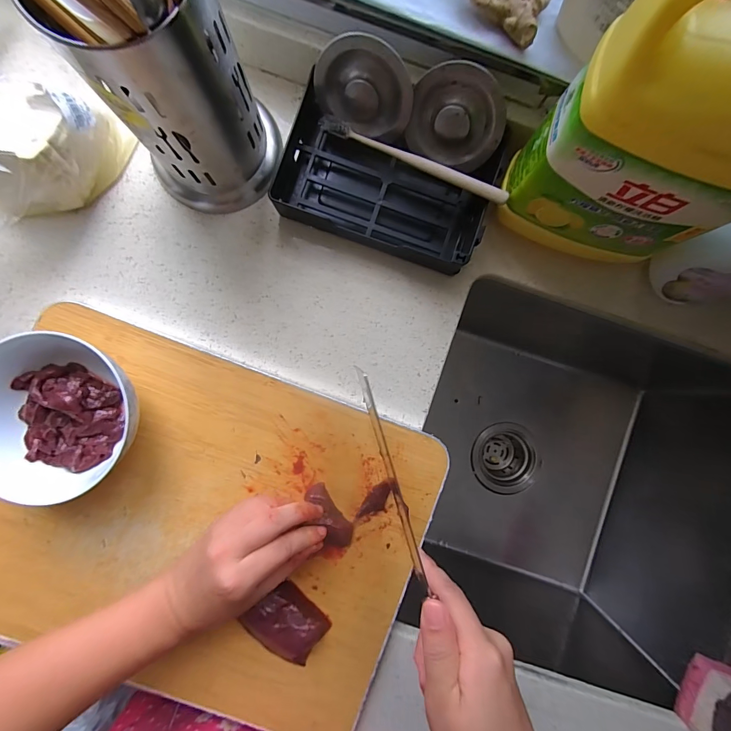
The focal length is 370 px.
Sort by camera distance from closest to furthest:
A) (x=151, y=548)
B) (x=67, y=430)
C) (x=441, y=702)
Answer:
(x=441, y=702) < (x=67, y=430) < (x=151, y=548)

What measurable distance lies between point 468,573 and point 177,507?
44.6 cm

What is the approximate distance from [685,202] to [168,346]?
40.7 cm

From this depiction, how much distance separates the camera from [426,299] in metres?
0.36

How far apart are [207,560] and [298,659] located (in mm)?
152

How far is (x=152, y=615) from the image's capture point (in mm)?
273

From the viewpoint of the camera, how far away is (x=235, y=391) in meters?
0.34

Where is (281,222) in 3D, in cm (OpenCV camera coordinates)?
(-8.1, -13.8, 35.8)

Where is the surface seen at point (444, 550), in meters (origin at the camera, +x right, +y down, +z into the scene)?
(0.122, 0.285, 0.570)

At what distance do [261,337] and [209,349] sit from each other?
0.05m

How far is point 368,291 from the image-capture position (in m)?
0.36

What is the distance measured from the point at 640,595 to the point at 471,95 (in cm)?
61.5

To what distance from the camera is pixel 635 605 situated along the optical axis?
0.49 m

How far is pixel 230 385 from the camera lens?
0.34m

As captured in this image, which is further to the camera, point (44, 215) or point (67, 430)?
point (44, 215)

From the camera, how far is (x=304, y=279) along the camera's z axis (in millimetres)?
356

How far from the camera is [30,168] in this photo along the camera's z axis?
28.3 cm

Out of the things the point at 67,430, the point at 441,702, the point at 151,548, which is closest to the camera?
the point at 441,702

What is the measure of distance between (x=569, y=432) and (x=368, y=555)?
482mm

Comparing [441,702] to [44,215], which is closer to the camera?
[441,702]

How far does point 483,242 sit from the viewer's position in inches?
14.03

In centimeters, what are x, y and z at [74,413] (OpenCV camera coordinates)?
(-22.9, 3.8, 29.2)
